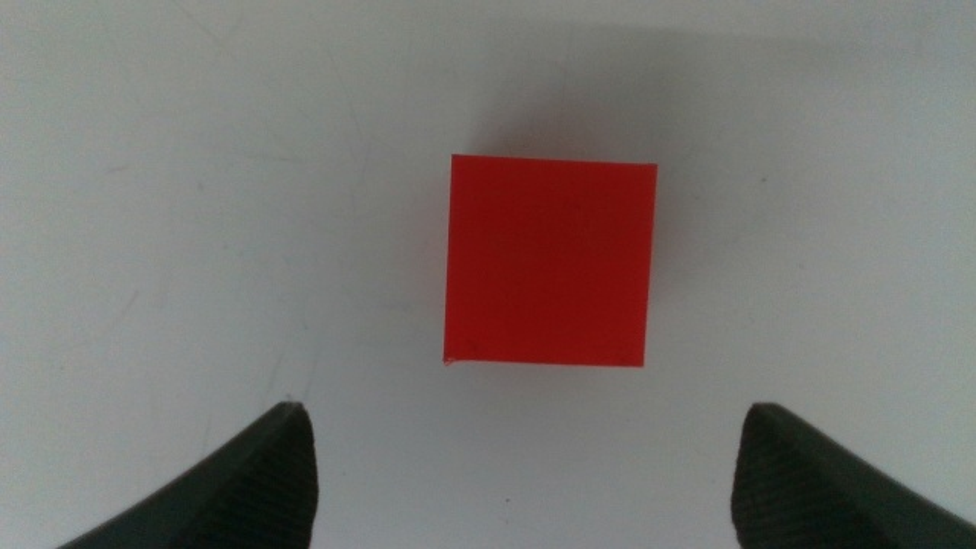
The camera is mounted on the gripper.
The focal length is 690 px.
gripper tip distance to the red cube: 68 mm.
